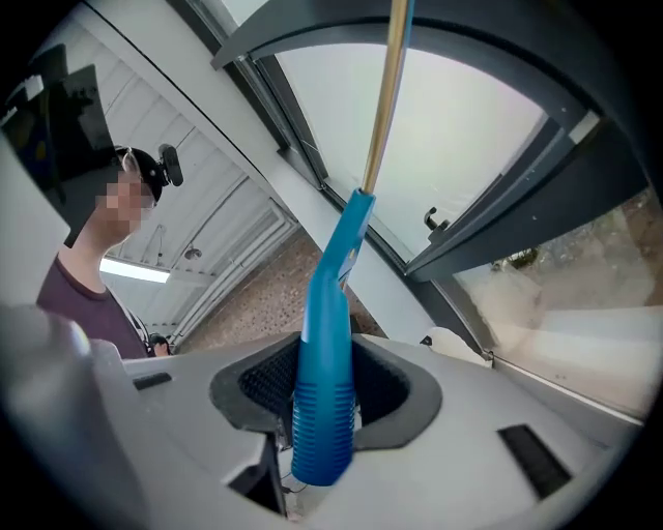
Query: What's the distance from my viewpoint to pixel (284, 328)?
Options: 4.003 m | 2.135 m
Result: 2.135 m
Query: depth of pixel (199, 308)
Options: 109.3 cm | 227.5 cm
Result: 227.5 cm
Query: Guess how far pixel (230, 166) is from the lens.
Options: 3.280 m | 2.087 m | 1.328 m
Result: 1.328 m
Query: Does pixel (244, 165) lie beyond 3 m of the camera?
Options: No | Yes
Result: No
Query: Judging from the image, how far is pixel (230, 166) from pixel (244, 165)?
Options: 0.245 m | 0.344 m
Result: 0.245 m
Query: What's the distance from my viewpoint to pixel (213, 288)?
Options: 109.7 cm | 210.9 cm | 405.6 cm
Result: 210.9 cm
